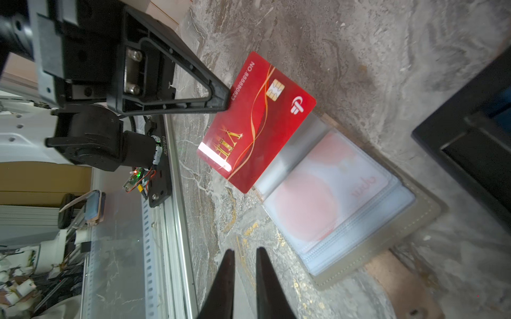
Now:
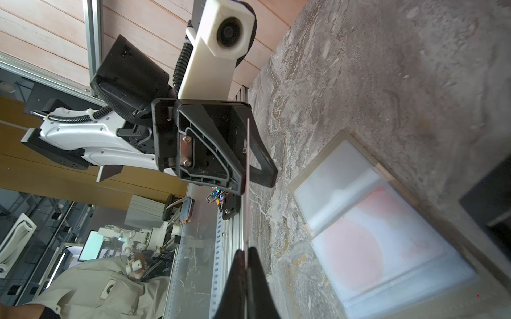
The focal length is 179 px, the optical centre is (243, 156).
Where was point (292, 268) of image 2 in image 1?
[243, 239]
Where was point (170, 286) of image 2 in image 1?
[84, 305]
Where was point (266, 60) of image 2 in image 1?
[185, 11]
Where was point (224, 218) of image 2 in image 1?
[152, 205]
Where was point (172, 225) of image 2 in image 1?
[74, 231]
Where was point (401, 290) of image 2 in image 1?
[355, 229]
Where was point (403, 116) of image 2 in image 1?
[343, 64]
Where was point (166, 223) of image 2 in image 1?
[64, 231]
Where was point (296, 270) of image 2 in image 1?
[248, 240]
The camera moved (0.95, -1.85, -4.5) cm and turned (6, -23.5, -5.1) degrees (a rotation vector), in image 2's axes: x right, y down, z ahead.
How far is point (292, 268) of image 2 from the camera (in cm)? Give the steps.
Match in image 1: (243, 239)
Lens distortion: small, but non-square pixels can throw off triangulation
Estimated depth ≈ 22.4 cm
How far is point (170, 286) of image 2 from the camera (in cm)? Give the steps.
Match in image 1: (84, 305)
Lens distortion: small, but non-square pixels can throw off triangulation
Estimated depth ≈ 66.8 cm
